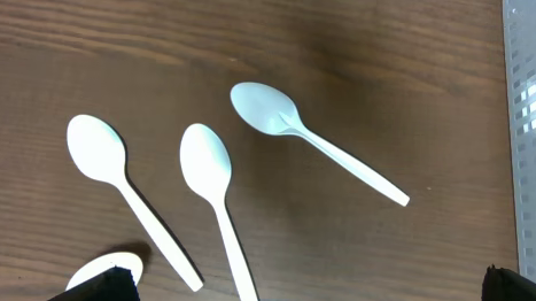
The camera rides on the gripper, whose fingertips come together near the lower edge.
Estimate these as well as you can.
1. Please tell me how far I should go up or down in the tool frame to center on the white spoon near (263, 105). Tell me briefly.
It's 2.4 centimeters down in the gripper's frame.
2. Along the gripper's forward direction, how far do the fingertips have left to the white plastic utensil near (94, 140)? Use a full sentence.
The remaining forward travel before the fingers are even with the white plastic utensil near (94, 140) is 19.6 centimeters.
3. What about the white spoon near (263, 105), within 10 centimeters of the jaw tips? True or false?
false
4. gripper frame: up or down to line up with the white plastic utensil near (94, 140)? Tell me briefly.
Go down.
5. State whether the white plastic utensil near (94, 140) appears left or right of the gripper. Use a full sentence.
With respect to the fingers, the white plastic utensil near (94, 140) is located on the left.
